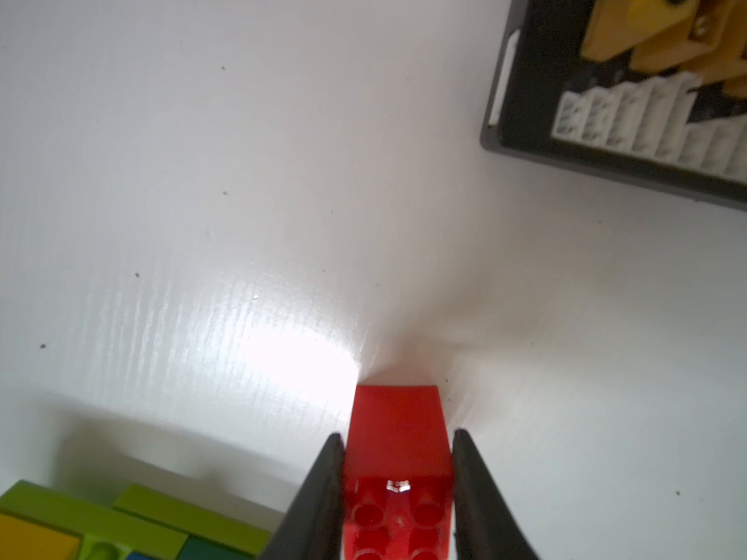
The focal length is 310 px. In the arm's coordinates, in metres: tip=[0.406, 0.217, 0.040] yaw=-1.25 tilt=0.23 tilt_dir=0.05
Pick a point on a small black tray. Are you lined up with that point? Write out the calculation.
Small black tray: pixel (668, 122)
Spot straight below the gripper: (407, 458)
Error right in the image ≈ 0.066 m
Error up in the image ≈ 0.089 m
Image right, in the arm's axes = (cos(yaw), sin(yaw)) = (cos(-1.25), sin(-1.25)) = (0.315, -0.949)
Image up, in the arm's axes = (-sin(yaw), cos(yaw)) = (0.949, 0.315)
Move = error right × image right + error up × image up = 0.066 × (0.315, -0.949) + 0.089 × (0.949, 0.315) = (0.105, -0.035) m
New position = tip + move = (0.406, 0.217) + (0.105, -0.035) = (0.511, 0.182) m
Length of the move = √(0.105² + (-0.035)²) = 0.111 m
Lined up (within 0.02 m)? 0.111 ≥ 0.02, so no
